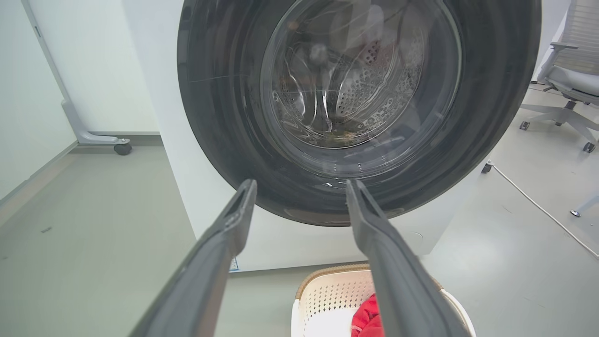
The distance from the camera to the spot at column 323, row 84 is 380 millimeters.
The distance from the camera to the spot at column 85, row 239 is 590 millimeters.
The distance from the camera to the spot at column 226, row 52 is 298 millimeters.
